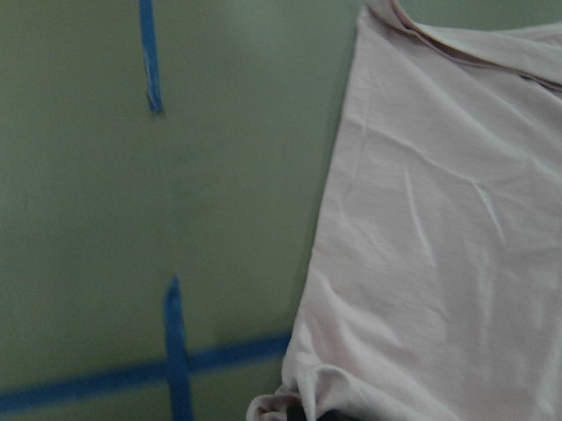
(1) What's the depth of the surface at 254,148 in this frame? No need to be exact. Use a full sentence.
Solution: The z-distance from the camera to the surface at 254,148 is 25 cm.
(2) Tell me how far into the scene the surface at 101,154 sits, measured from the camera. No need to be exact. Use a full sentence.
Solution: The surface at 101,154 is at a depth of 24 cm.
(3) Would you say the surface at 498,99 sits under 13 cm away from the camera?
Solution: no
(4) What depth does the camera see the surface at 301,240 at? No need to be exact. Use a full sentence.
Solution: Measured from the camera, the surface at 301,240 is 22 cm away.
(5) From this vantage point, how far off is the surface at 419,132? No need to be exact. Use a full sentence.
Solution: Along the camera's viewing axis, the surface at 419,132 is 25 cm out.
